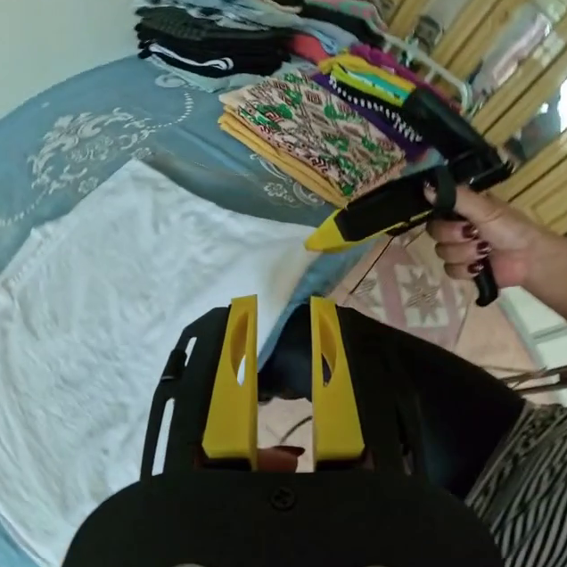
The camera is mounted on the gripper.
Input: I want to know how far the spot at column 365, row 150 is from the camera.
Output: Roughly 0.664 m.
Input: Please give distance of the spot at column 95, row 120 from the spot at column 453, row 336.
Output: Approximately 2.286 m.
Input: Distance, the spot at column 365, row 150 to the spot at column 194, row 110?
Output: Roughly 0.529 m in a straight line.
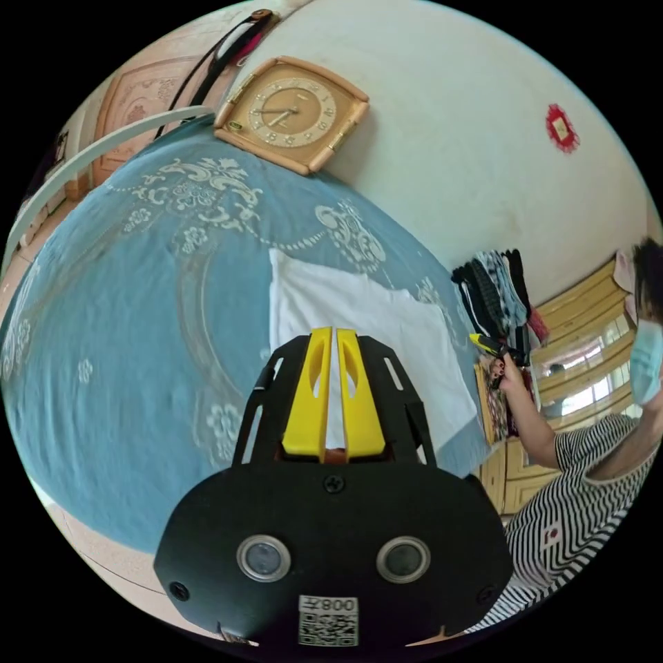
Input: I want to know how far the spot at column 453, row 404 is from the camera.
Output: Roughly 0.599 m.
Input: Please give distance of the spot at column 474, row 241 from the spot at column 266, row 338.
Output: Approximately 1.535 m.
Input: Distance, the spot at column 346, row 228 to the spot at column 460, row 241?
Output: Roughly 1.009 m in a straight line.
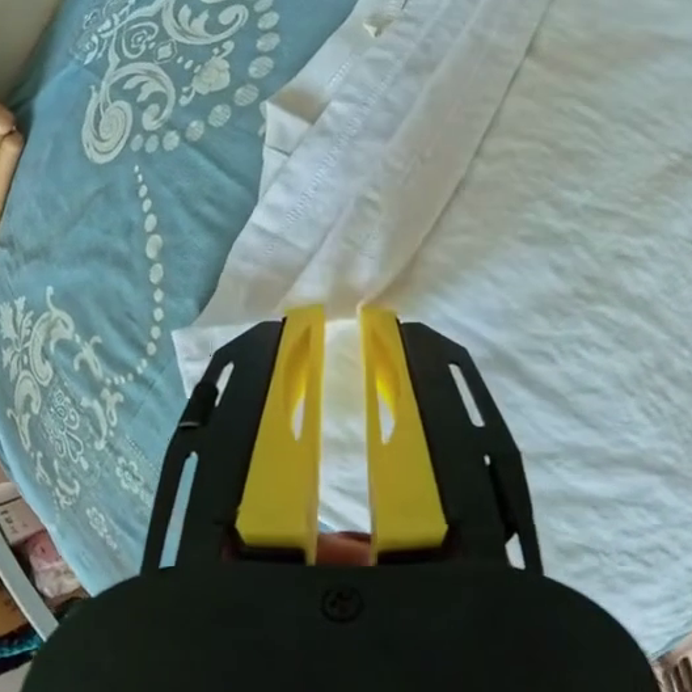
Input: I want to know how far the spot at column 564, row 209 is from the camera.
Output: Roughly 0.221 m.
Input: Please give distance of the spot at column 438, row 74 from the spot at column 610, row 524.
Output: Approximately 0.373 m.
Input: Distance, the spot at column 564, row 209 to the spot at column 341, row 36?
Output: Roughly 0.234 m in a straight line.
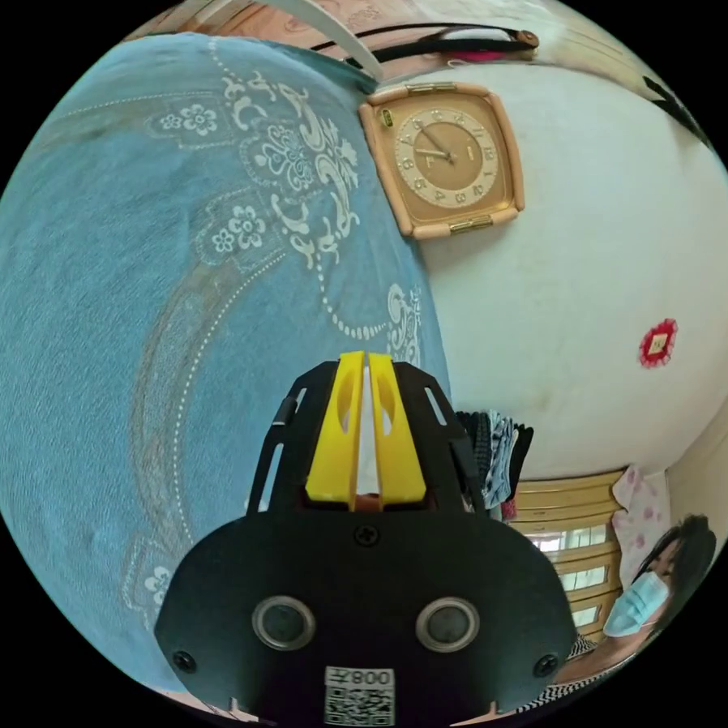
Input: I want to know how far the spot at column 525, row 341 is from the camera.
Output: Roughly 1.037 m.
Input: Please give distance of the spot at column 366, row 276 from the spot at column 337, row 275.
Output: Approximately 0.109 m.
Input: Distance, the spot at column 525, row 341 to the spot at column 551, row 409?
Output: Roughly 0.719 m in a straight line.
